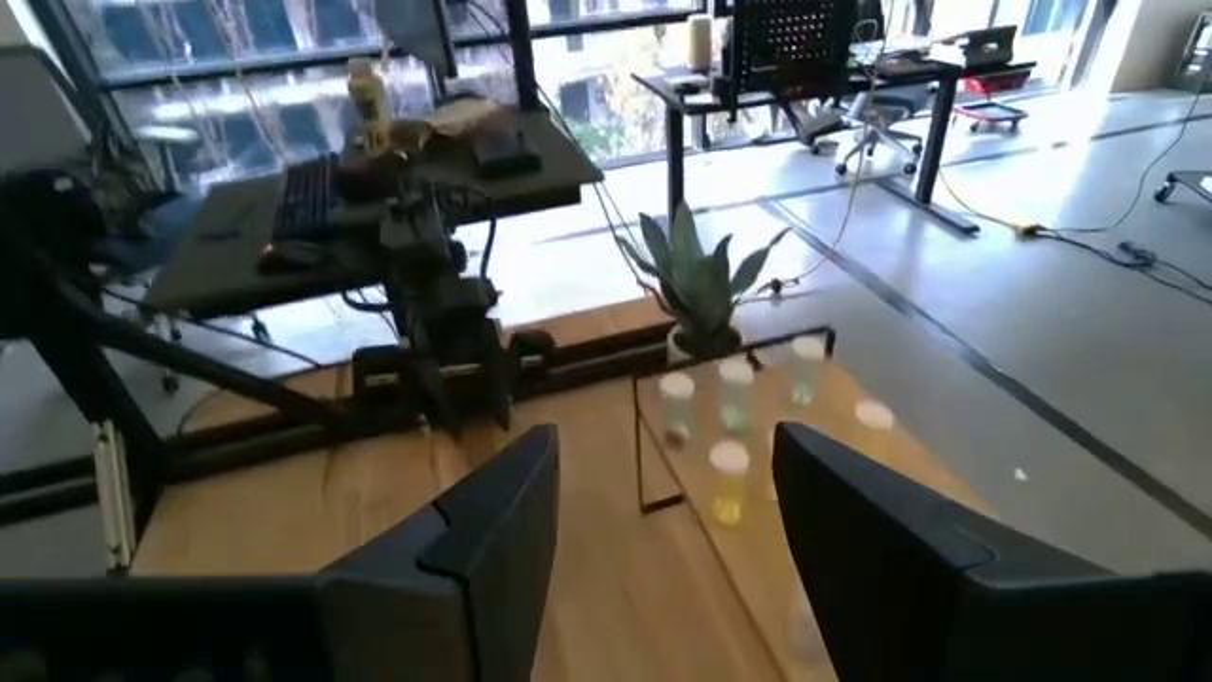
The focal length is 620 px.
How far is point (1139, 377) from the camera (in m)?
2.001
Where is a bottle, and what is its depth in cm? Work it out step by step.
Location: (368, 91)
Edge pixels: (358, 57), (383, 153)
Size in the image = sqrt((383 - 358)^2 + (153 - 57)^2) = 99 px
Actual size: about 19.0 cm
Depth = focal length * actual size / size in the image = 620 * 19.0 / 99 = 119.0 cm
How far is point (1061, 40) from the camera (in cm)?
418.0
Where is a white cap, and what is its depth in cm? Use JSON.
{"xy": [730, 455], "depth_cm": 41.7}
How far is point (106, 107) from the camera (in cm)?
297.0
